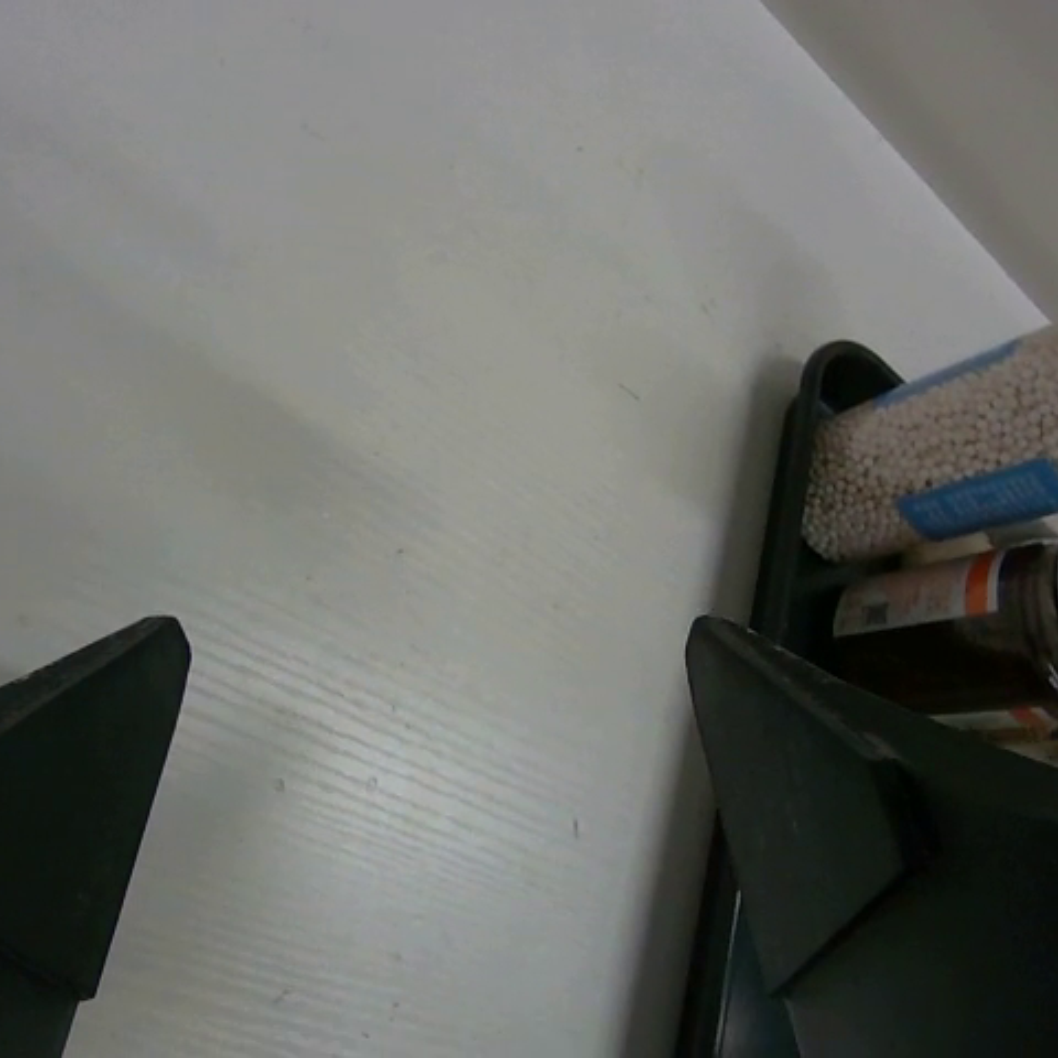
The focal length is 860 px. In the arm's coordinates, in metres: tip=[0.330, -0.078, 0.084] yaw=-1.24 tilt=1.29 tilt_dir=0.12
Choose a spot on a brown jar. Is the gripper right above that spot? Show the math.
Brown jar: at (1028, 640)
Going straight down, the gripper lands at: (269, 695)
Error right in the image ≈ 0.217 m
Error up in the image ≈ 0.024 m
Image right, in the arm's axes = (cos(yaw), sin(yaw)) = (cos(-1.24), sin(-1.24)) = (0.325, -0.946)
Image up, in the arm's axes = (-sin(yaw), cos(yaw)) = (0.946, 0.325)
Move = error right × image right + error up × image up = 0.217 × (0.325, -0.946) + 0.024 × (0.946, 0.325) = (0.093, -0.197) m
Goal = tip + move = (0.330, -0.078) + (0.093, -0.197) = (0.423, -0.275) m
Distance to move = √(0.093² + (-0.197)²) = 0.218 m
Lined up (within 0.02 m)? 0.218 ≥ 0.02, so no
